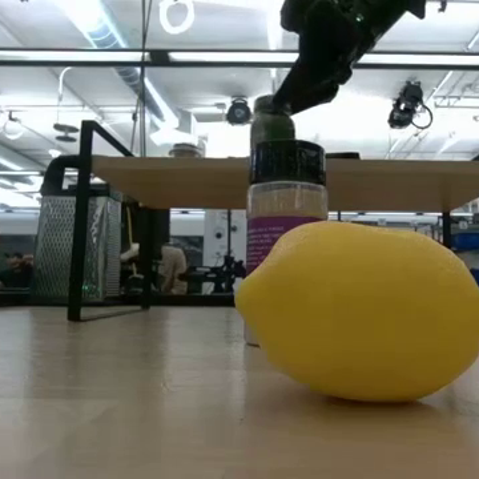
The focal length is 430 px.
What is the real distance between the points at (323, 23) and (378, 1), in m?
0.111
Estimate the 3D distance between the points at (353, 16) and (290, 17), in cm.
7.6
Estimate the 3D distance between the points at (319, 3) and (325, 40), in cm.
3.8
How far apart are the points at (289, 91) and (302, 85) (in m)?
0.016
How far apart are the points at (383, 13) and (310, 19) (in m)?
0.104
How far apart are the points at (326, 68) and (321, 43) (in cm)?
2.6
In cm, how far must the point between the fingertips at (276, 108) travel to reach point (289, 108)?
3.3
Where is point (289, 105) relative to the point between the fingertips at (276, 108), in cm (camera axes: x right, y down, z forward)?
1.6, -1.2, 2.8
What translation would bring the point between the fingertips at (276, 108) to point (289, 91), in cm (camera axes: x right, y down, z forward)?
1.6, -0.9, -3.6
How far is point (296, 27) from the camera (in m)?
0.538
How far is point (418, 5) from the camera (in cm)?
51.1
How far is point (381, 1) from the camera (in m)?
0.497
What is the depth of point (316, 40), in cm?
46.1
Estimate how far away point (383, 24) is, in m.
0.510
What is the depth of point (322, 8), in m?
0.431
